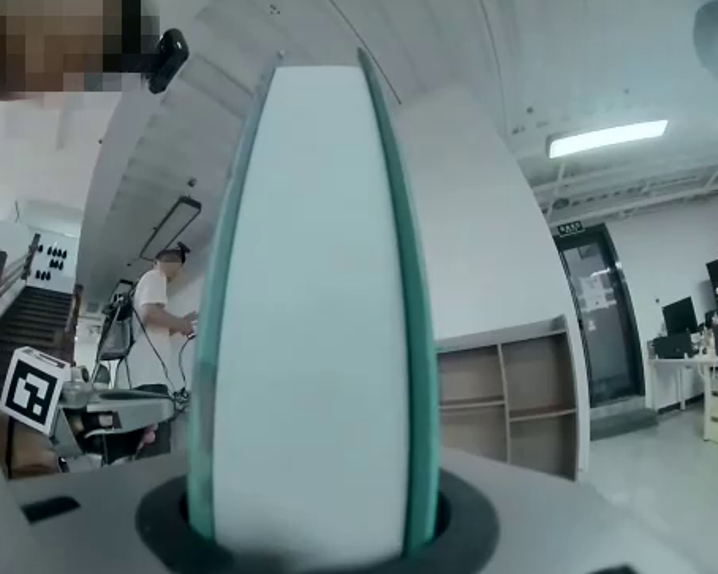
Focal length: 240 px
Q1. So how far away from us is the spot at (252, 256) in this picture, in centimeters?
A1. The depth is 6.5cm.

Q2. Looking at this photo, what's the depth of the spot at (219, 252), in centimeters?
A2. Roughly 6.4cm from the viewpoint.

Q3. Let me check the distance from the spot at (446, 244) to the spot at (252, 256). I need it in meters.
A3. About 1.175m, straight-line.

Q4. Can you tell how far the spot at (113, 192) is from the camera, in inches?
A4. It's roughly 54.8in from the lens.

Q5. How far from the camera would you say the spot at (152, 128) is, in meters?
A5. About 1.175m.

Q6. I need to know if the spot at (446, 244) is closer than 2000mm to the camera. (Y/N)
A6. Y

